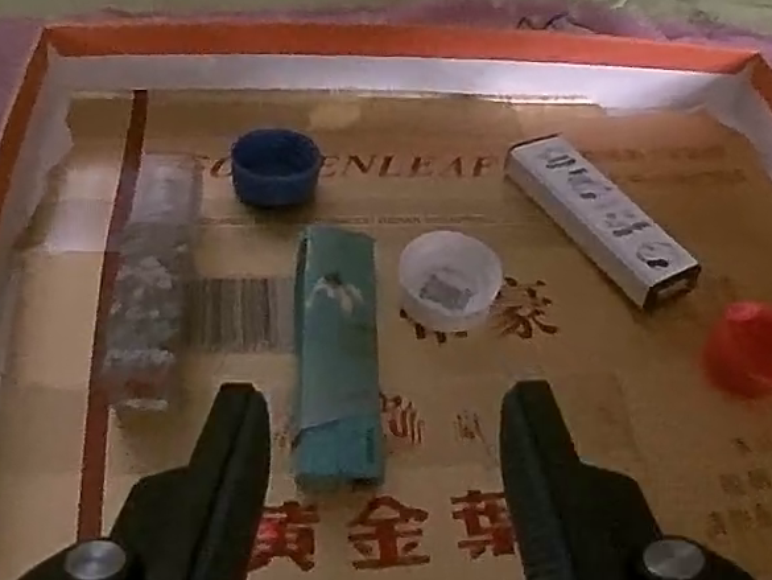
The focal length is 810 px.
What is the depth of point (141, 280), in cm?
21.2
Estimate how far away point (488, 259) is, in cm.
24.3
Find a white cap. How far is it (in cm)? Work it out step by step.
Position in the image: (450, 276)
Edge pixels: (397, 261), (496, 300)
Apparent size = √((496 - 397)² + (300 - 261)²) = 106 px
Physical size ≈ 3.1 cm
Distance from the camera = focal length × physical size / apparent size = 810 × 3.1 / 106 = 23.7 cm
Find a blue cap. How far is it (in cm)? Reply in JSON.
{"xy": [276, 168], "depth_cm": 27.0}
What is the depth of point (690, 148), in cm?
31.8
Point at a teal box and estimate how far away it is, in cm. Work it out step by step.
Position in the image: (338, 353)
Edge pixels: (295, 356), (378, 354)
Apparent size = √((378 - 295)² + (356 - 354)²) = 83 px
Physical size ≈ 2.2 cm
Distance from the camera = focal length × physical size / apparent size = 810 × 2.2 / 83 = 21.5 cm
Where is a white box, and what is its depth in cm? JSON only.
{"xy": [605, 219], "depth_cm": 26.0}
